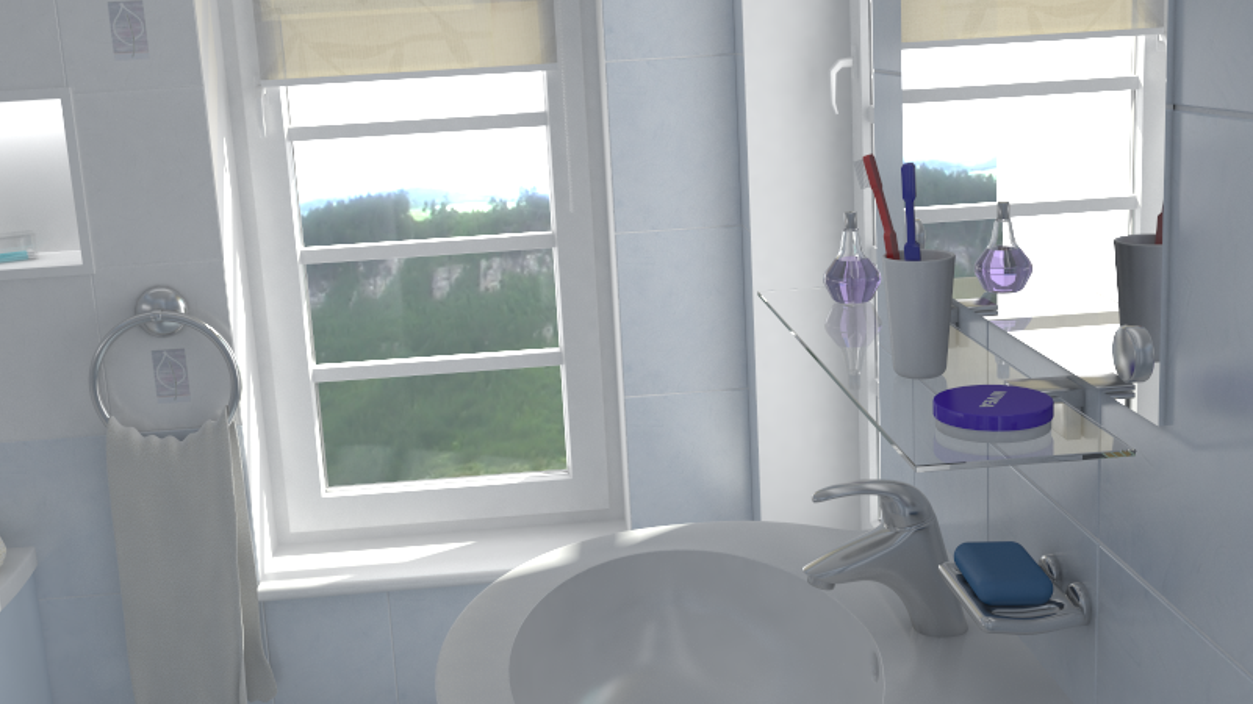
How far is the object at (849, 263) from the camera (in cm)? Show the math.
Endpoints: (855, 214), (829, 293)
True size ≈ 8.6 cm
Size in pixels = √((855 − 829)² + (293 − 214)²) = 83 px
Focal length ≈ 1390 px
Depth = focal length × true size ÷ size in pixels = 1390 × 8.6 ÷ 83 = 144.0 cm
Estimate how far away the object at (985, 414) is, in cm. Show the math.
Endpoints: (932, 413), (1053, 413)
True size ≈ 8.6 cm
Size in pixels = 1053 − 932 = 121 px
Depth = focal length × true size ÷ size in pixels = 1390 × 8.6 ÷ 121 = 98.8 cm
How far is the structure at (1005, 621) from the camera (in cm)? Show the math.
Endpoints: (947, 584), (1087, 605)
True size ≈ 11.4 cm
Size in pixels = √((1087 − 947)² + (605 − 584)²) = 142 px
Depth = focal length × true size ÷ size in pixels = 1390 × 11.4 ÷ 142 = 111.6 cm
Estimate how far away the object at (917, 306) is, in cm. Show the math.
Endpoints: (921, 249), (920, 380)
True size ≈ 10.6 cm
Size in pixels = √((921 − 920)² + (380 − 249)²) = 131 px
Depth = focal length × true size ÷ size in pixels = 1390 × 10.6 ÷ 131 = 112.5 cm
